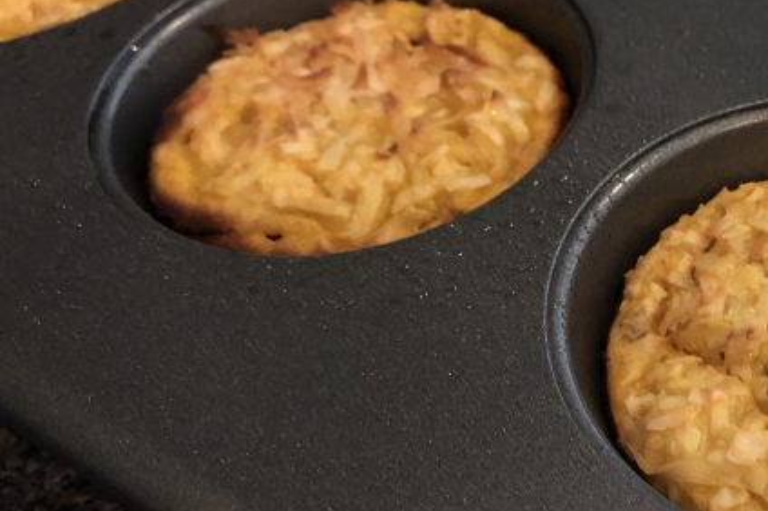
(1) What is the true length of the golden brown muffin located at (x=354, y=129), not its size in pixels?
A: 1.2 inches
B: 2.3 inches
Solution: B: 2.3 inches
